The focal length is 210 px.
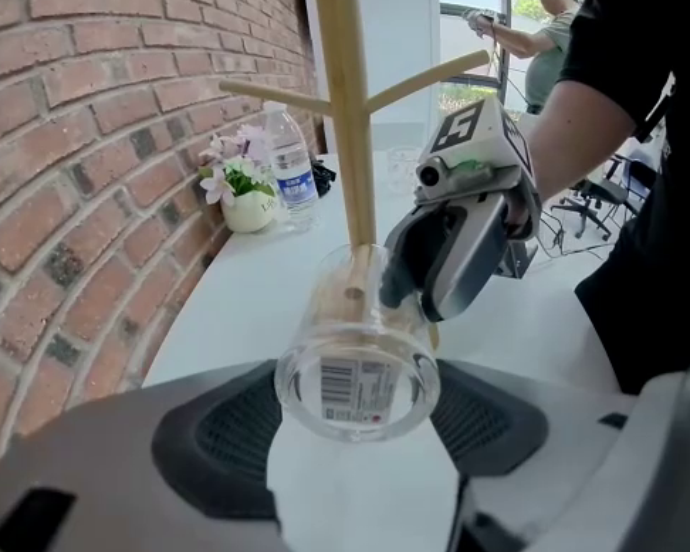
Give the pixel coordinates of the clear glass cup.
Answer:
(358, 376)

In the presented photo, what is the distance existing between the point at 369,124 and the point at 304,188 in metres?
0.261

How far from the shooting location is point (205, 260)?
375 millimetres

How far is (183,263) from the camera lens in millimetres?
323

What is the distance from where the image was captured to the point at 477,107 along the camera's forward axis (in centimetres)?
13.6

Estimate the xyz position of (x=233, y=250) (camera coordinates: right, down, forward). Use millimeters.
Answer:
(-216, -47, 390)

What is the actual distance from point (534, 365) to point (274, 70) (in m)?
1.046

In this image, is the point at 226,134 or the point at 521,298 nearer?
the point at 521,298

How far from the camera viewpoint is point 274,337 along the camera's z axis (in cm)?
25.7

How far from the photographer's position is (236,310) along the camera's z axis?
0.292 meters

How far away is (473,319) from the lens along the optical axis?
9.16 inches

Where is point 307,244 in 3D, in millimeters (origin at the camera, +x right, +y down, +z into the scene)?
(-66, -55, 371)

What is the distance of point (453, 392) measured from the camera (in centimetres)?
7.1

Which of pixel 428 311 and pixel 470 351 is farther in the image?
pixel 470 351

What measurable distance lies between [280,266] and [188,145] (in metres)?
0.285

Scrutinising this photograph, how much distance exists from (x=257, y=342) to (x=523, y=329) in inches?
12.74

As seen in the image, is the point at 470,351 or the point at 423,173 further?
the point at 470,351

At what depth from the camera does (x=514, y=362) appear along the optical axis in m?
0.187
